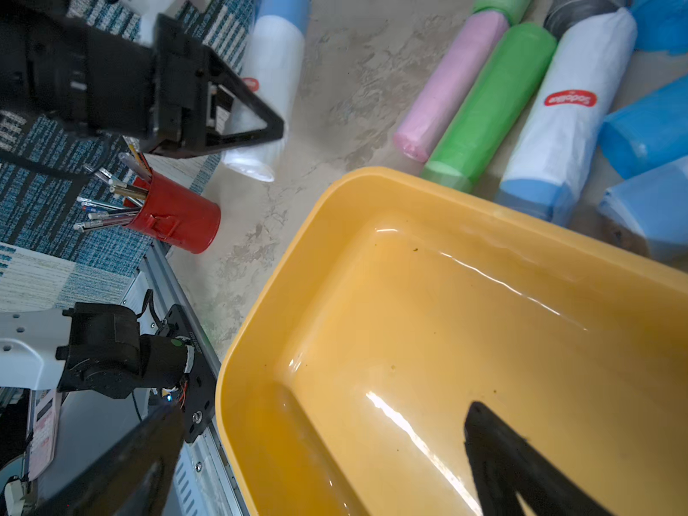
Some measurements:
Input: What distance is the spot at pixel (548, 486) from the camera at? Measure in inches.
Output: 2.6 inches
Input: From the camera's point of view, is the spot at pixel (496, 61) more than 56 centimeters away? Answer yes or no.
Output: No
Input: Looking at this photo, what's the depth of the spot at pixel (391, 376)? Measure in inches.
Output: 9.8 inches
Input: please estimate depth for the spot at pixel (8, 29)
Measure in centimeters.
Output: 13.2 centimeters
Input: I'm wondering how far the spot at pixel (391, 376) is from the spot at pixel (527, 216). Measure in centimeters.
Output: 15.3 centimeters
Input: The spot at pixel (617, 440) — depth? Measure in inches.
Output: 6.9 inches
